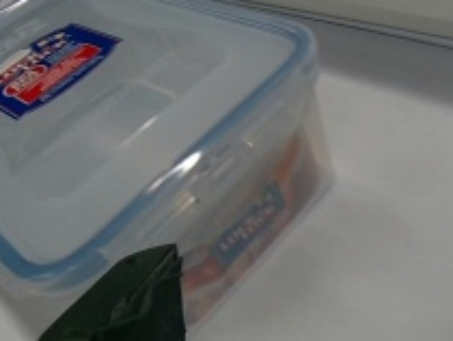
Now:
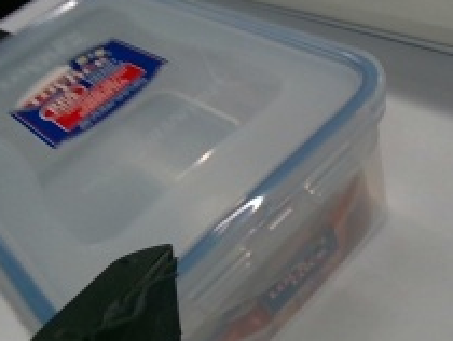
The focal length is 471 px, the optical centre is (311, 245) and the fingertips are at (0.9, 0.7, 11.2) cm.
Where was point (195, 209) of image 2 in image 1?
[145, 162]
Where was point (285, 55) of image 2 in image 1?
[228, 29]
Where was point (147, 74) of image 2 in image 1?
[103, 52]
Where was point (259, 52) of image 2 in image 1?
[205, 28]
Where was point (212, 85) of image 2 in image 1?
[161, 57]
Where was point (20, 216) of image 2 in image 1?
out of view
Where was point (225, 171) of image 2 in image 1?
[172, 129]
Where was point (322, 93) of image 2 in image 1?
[259, 60]
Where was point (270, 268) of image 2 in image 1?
[218, 216]
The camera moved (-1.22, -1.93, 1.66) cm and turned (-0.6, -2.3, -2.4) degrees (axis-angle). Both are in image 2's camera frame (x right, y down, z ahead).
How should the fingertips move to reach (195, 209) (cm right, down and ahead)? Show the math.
In image 1: (145, 162)
Lens distortion: small
Without the rotation = (145, 162) rotated by (0.6, 2.3, 2.4) degrees = (169, 152)
Disparity in y = 152 - 209 = -57 px
Pixels from centre = 152 - 245 = -93 px
Depth = (focal length * move down - pixels from centre * move ahead) / disparity = (471 * (-1.93) - (-93) * 1.66) / (-57) = (-909.03 - (-154.38)) / (-57) = -754.65 / (-57) = 13.2 cm
Right of the camera = (x - centre x) * depth / focal length = (195 - 311) * 13.2 / 471 = -3.3 cm
Down from the camera = (y - centre y) * depth / focal length = (209 - 245) * 13.2 / 471 = -1.0 cm
From the fingertips = (right, down, depth) - fingertips = (-3.3, -1.0, 13.2) - (0.9, 0.7, 11.2) = (-4.2, -1.7, 2.0) cm
Between the fingers? no
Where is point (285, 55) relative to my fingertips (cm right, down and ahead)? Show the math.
In image 1: (228, 29)
Lens distortion: small
Without the rotation = (228, 29) rotated by (0.6, 2.3, 2.4) degrees = (256, 21)
Disparity in y = 21 - 55 = -34 px
Pixels from centre = 21 - 245 = -224 px
Depth = (focal length * move down - pixels from centre * move ahead) / disparity = (471 * (-1.93) - (-224) * 1.66) / (-34) = (-909.03 - (-371.84)) / (-34) = -537.19 / (-34) = 15.8 cm
Right of the camera = (x - centre x) * depth / focal length = (285 - 311) * 15.8 / 471 = -0.9 cm
Down from the camera = (y - centre y) * depth / focal length = (55 - 245) * 15.8 / 471 = -6.4 cm
From the fingertips = (right, down, depth) - fingertips = (-0.9, -6.4, 15.8) - (0.9, 0.7, 11.2) = (-1.8, -7.1, 4.6) cm
Between the fingers? no
